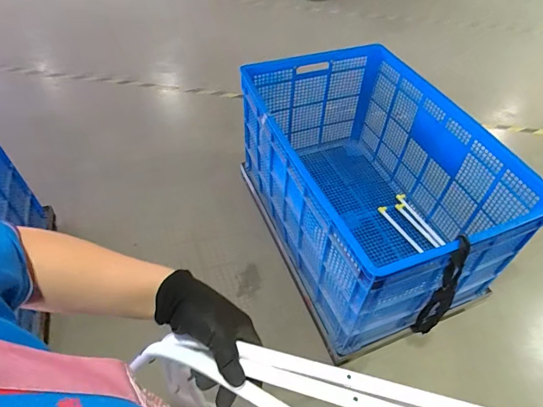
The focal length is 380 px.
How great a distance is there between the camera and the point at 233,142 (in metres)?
2.588

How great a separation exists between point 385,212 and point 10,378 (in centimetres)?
172.6

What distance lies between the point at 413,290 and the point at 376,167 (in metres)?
0.987

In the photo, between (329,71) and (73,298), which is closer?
(73,298)

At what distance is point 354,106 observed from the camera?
6.516ft

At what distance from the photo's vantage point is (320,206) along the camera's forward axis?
1.121 meters

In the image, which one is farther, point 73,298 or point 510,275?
point 510,275

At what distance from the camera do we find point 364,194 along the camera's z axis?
1.911 metres

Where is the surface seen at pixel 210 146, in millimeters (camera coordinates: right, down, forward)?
(-430, -405, 2708)

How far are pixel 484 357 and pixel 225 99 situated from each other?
7.020 ft

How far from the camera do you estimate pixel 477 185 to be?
4.669 feet

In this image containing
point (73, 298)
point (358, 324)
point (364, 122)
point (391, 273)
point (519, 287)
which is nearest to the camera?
point (73, 298)

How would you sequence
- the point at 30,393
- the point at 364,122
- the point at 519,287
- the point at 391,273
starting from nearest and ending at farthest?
the point at 30,393 → the point at 391,273 → the point at 519,287 → the point at 364,122

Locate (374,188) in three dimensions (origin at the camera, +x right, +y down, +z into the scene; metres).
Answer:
(0.526, -0.075, 1.916)

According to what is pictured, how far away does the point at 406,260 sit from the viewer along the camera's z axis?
93.2 cm

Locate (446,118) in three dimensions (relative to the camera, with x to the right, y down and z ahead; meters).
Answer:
(0.706, -0.343, 1.503)

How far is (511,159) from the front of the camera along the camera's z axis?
123.0 centimetres

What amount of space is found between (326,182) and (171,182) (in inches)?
48.95

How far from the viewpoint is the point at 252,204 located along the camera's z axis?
194.4 centimetres

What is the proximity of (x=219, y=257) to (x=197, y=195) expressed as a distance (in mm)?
937

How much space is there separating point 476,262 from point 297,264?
0.665m

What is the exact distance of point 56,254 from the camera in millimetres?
406
